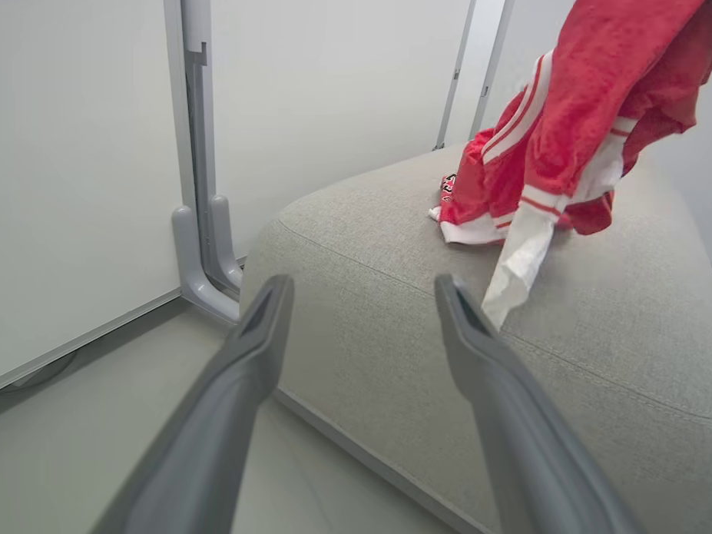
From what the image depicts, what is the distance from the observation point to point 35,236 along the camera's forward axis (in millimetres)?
506

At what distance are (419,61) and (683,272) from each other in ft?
3.325

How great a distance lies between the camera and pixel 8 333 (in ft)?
1.714

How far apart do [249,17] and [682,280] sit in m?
0.743

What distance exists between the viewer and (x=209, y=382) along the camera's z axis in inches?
2.86

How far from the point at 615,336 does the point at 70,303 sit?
2.327 feet

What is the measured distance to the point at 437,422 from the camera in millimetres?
369

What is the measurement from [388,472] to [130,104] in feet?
2.011

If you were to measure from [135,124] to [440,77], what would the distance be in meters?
1.092

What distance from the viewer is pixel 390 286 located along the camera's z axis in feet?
1.245

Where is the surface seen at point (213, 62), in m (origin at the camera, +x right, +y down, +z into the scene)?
(-0.236, -0.340, 0.621)

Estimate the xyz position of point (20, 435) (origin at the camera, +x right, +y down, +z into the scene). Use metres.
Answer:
(-0.483, 0.243, 0.546)

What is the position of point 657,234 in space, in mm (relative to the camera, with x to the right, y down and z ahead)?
(408, -43, 478)

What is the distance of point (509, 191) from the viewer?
1.148ft

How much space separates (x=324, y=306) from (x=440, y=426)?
170 mm

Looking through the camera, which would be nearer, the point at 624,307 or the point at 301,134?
the point at 624,307

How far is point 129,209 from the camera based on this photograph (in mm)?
602

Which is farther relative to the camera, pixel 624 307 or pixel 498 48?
pixel 498 48

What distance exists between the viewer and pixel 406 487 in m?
0.464

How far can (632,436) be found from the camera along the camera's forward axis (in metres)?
0.276

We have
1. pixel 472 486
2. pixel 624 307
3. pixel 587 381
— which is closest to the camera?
pixel 587 381

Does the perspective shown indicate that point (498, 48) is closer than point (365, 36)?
No

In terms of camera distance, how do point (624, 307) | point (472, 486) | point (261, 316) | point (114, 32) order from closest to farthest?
point (261, 316)
point (624, 307)
point (472, 486)
point (114, 32)
